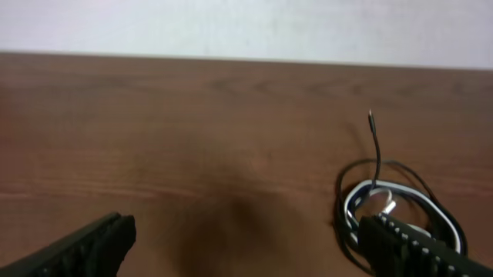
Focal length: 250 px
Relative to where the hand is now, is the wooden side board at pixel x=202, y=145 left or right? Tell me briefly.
To grasp the wooden side board at pixel x=202, y=145, the jaws have to slide left.

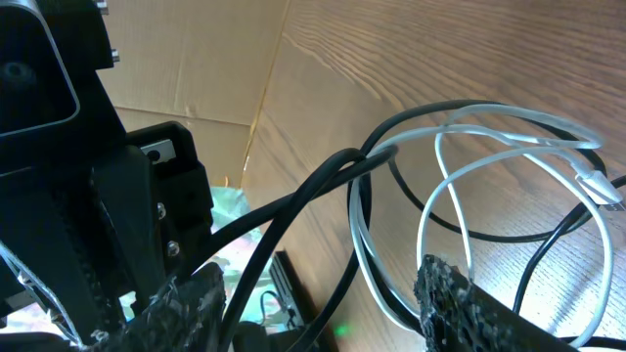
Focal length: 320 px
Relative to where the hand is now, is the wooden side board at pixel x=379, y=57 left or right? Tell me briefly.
To grasp the wooden side board at pixel x=379, y=57, the jaws have to slide right.

